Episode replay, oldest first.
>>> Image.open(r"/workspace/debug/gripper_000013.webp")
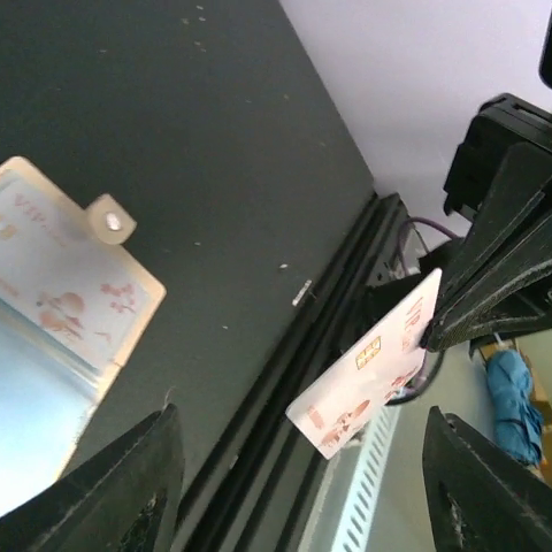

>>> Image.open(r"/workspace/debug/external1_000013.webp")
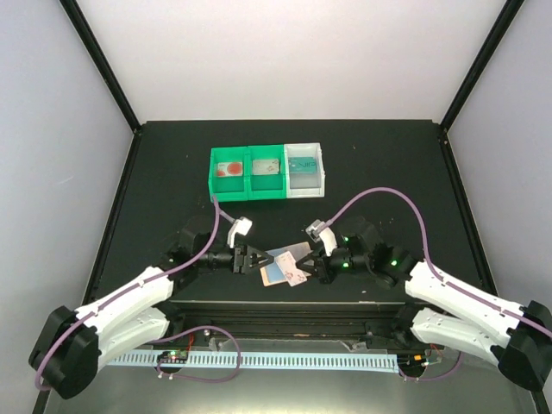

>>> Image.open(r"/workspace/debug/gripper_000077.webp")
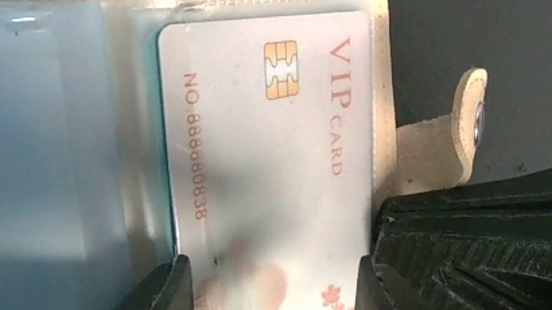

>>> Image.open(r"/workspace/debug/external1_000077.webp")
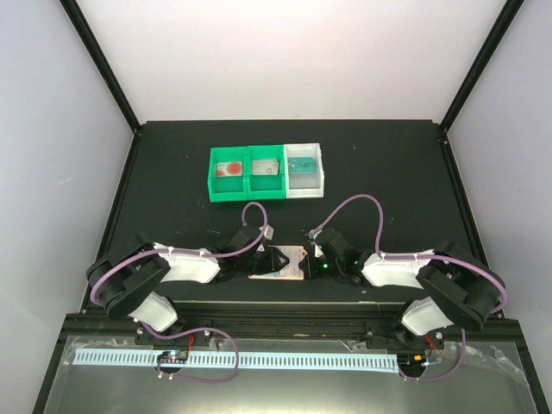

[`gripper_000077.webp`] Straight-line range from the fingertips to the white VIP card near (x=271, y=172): 0.024 m.
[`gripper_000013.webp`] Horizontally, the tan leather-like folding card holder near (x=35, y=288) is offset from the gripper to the left.
